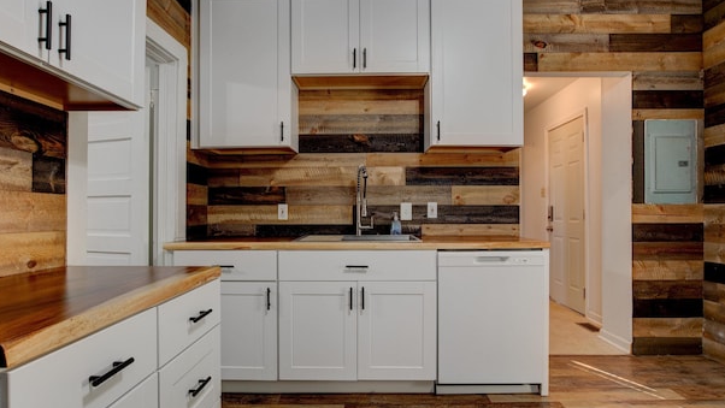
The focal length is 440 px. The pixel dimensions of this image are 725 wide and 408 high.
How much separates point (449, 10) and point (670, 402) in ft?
8.55

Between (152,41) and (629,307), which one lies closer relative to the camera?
(152,41)

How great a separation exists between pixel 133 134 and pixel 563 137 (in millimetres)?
4350

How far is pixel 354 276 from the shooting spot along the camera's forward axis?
8.15 ft

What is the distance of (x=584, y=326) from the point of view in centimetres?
408

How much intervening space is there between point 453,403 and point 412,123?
71.8 inches

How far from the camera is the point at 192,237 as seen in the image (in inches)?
113

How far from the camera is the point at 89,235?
260 centimetres

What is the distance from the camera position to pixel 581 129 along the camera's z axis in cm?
449

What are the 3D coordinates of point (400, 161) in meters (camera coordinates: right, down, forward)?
(0.27, -0.30, 3.14)

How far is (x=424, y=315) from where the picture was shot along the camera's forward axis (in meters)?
2.49

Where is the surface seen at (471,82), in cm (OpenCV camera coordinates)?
(68, -77, 277)

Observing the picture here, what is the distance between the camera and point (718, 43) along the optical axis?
10.1ft

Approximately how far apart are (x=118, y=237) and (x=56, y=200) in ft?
3.29

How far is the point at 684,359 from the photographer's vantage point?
10.2 feet

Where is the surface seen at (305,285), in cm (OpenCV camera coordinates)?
(-33, 46, 249)

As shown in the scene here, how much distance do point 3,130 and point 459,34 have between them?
93.8 inches

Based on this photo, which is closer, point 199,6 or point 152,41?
point 152,41

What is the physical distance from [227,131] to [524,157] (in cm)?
452

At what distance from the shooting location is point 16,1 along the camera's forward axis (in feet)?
3.35
